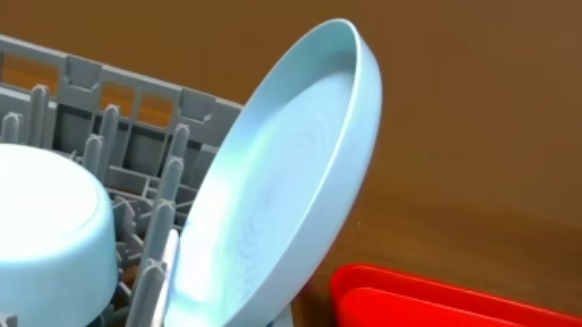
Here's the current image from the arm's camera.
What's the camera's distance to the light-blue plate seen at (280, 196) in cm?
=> approx. 26.8 centimetres
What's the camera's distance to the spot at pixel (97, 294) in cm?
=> approx. 23.8 centimetres
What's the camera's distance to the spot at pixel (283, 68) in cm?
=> approx. 30.5 centimetres
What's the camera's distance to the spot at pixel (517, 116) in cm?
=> approx. 65.3 centimetres
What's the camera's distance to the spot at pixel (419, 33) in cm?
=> approx. 59.4 centimetres
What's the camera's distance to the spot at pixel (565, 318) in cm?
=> approx. 47.9 centimetres
